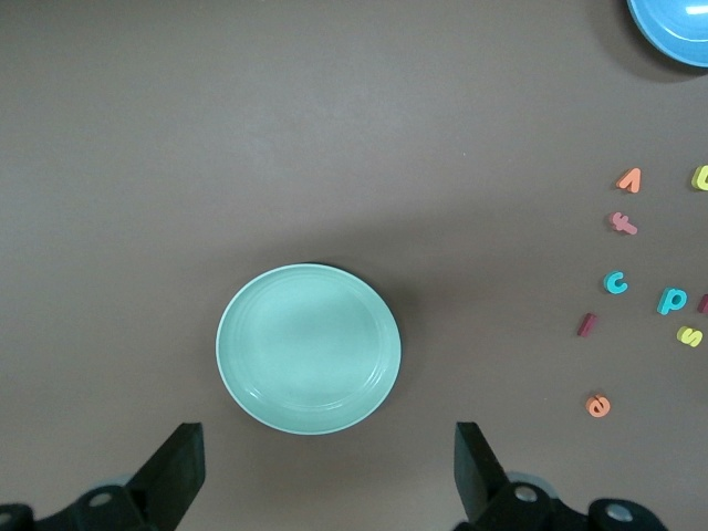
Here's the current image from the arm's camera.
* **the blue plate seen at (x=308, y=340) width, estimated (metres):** 0.20
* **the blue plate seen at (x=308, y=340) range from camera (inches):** 19
